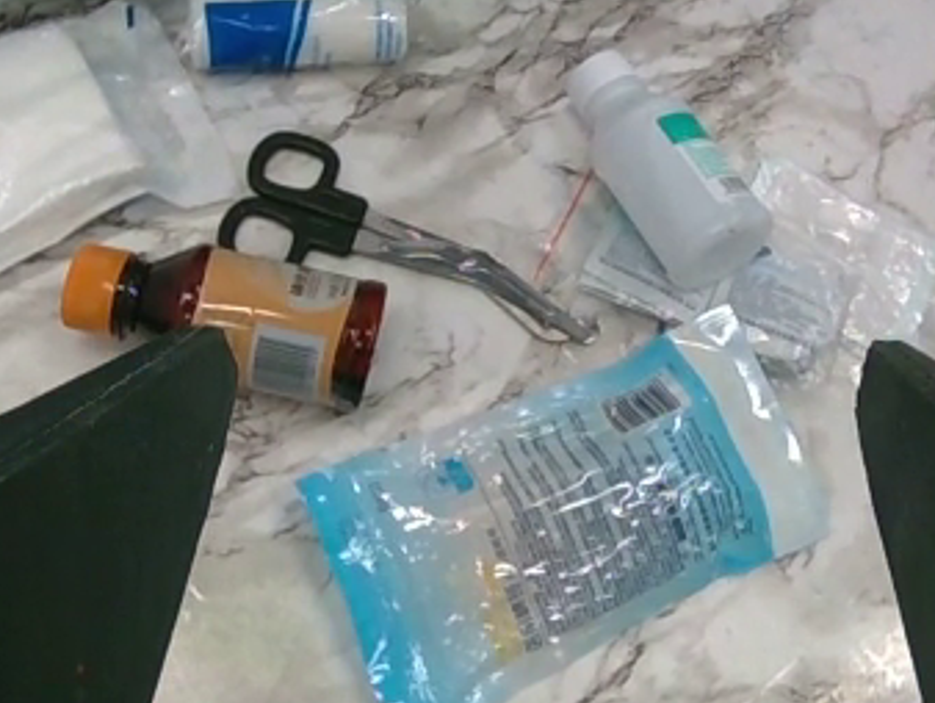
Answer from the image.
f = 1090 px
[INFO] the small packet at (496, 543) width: 0.087 m.
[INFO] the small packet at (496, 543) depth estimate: 0.359 m.
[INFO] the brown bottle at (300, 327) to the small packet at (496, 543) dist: 0.096 m.
